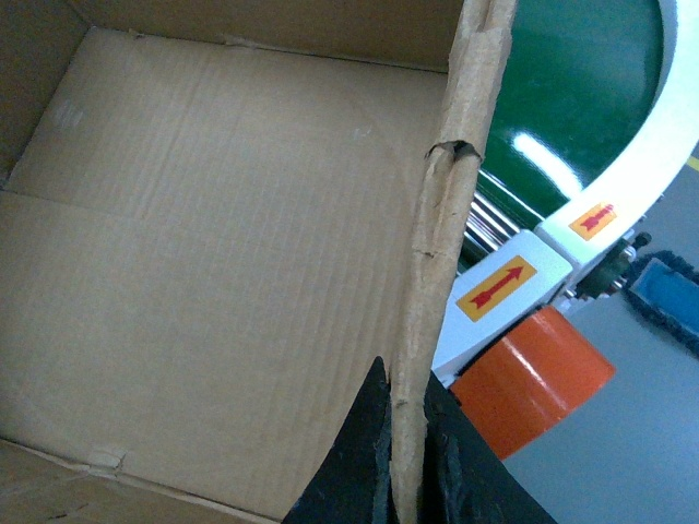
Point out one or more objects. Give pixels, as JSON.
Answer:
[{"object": "orange cylinder", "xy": [529, 388]}]

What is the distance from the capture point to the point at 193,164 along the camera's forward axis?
29.6cm

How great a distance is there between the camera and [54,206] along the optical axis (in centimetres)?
29.5

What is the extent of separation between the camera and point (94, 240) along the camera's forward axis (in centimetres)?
28.6

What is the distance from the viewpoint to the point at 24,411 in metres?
0.255

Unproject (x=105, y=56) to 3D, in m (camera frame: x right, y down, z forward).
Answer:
(-0.188, -0.161, 0.324)

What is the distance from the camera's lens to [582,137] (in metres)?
0.543

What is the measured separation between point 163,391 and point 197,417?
0.089ft

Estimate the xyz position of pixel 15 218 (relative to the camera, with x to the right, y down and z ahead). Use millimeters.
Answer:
(-232, -36, 295)

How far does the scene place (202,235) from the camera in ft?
0.926

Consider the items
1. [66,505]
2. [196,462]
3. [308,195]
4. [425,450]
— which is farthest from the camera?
[308,195]

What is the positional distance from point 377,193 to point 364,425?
0.209 metres

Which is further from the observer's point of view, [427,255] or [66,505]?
[66,505]

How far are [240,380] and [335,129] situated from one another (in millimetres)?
169

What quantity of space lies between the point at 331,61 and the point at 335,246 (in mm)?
134

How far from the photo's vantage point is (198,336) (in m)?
0.266

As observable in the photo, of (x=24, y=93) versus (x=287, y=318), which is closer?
(x=287, y=318)

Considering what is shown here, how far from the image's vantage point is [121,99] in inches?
12.35
